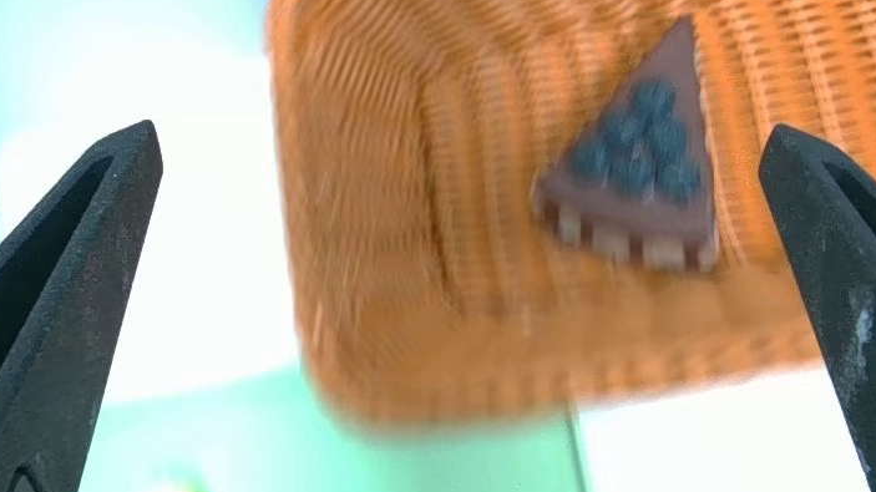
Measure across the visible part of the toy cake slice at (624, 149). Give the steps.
True size ≈ 5.8 cm
Opposite edges: (561, 156), (705, 142)
Apparent size = sqrt((705 - 561)^2 + (156 - 142)^2) = 145 px
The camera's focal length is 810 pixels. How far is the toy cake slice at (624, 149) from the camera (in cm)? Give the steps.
Distance = focal length * true size / apparent size = 810 * 5.8 / 145 = 32.4 cm
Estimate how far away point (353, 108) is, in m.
0.36
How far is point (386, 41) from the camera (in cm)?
37.6
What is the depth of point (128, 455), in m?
0.42
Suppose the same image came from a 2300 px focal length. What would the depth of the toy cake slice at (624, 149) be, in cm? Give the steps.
Distance = focal length * true size / apparent size = 2300 * 5.8 / 145 = 92.0 cm
